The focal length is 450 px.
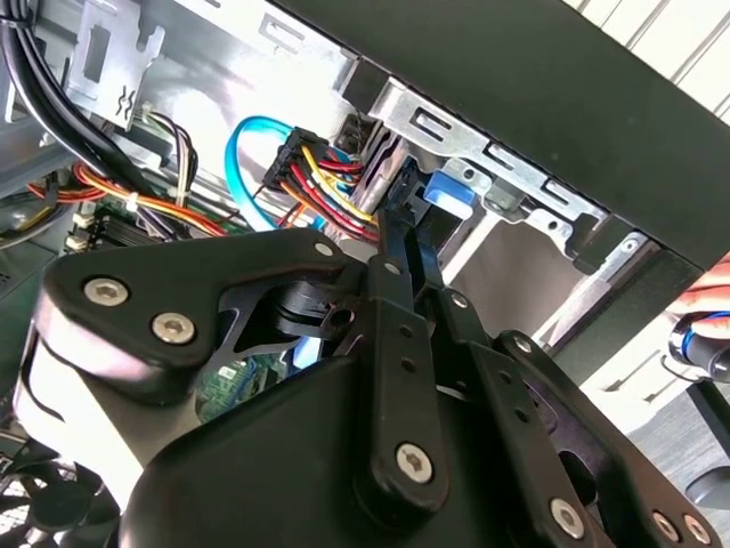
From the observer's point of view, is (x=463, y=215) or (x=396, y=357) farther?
(x=463, y=215)

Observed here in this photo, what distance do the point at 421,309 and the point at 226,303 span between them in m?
0.060

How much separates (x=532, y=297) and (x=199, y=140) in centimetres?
23.3

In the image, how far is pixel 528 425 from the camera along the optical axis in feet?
0.270

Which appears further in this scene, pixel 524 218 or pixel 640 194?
pixel 524 218

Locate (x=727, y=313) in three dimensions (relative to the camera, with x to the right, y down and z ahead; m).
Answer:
(0.261, 0.030, 0.320)

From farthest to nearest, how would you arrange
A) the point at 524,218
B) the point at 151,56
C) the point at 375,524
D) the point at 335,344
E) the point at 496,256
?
the point at 496,256 > the point at 151,56 > the point at 524,218 > the point at 335,344 > the point at 375,524

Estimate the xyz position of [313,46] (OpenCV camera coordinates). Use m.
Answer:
(-0.013, -0.059, 0.118)

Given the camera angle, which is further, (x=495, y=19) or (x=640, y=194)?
(x=640, y=194)

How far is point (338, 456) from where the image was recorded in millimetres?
68

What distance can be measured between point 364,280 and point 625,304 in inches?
3.84

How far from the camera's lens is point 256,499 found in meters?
0.057

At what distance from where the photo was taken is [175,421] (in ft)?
0.224

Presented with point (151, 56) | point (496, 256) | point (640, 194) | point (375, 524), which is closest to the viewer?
point (375, 524)

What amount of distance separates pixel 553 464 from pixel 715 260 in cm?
11.1

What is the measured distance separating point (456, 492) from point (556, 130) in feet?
0.325

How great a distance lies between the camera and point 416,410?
0.243 feet

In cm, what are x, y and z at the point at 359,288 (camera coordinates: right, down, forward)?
(-0.1, 0.4, 11.6)

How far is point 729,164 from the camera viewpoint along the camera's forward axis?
5.04 inches

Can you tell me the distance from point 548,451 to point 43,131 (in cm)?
26.8

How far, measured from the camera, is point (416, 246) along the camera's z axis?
149mm

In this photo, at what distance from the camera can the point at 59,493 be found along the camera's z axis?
1.064 ft

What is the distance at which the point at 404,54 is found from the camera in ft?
0.381
